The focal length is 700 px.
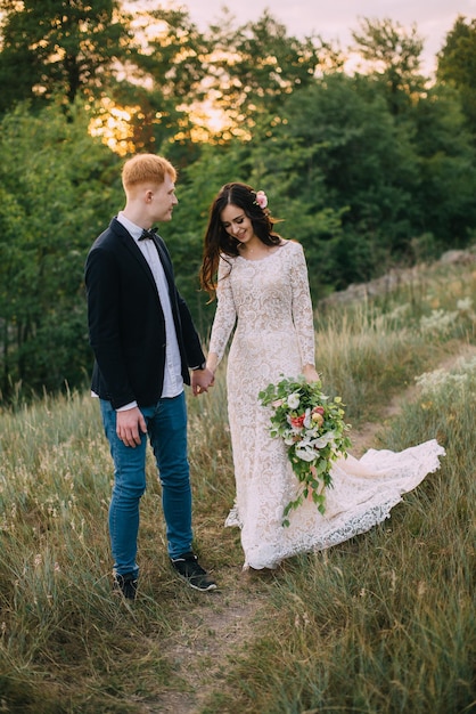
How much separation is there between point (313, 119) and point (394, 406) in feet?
59.7

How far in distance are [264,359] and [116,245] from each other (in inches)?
45.6

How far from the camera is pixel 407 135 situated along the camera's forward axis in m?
27.0

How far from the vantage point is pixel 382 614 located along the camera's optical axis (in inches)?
112

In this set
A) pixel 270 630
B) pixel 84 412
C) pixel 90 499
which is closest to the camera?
pixel 270 630

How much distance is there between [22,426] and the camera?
6172 millimetres

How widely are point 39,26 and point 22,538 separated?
19.7 meters

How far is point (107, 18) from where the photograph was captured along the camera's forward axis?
21.4 m

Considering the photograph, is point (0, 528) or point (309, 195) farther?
point (309, 195)

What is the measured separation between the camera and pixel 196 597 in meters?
3.66

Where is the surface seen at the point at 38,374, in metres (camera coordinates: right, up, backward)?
(-3.70, -0.33, -12.96)

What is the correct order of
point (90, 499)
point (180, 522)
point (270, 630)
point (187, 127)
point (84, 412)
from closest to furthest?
point (270, 630) < point (180, 522) < point (90, 499) < point (84, 412) < point (187, 127)

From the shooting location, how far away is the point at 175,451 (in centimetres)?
363

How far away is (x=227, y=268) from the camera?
13.5 ft

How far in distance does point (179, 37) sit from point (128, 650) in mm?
25615

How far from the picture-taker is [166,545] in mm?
4023

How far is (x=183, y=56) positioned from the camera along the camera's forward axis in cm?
2577

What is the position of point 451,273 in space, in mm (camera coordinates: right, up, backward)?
(4152, 1628, -13633)

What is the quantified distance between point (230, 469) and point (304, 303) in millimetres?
1569

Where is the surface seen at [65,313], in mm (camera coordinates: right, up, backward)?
(-3074, 781, -12492)

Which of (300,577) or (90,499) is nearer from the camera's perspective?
(300,577)

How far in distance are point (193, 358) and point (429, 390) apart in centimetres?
248

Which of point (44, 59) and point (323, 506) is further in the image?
point (44, 59)
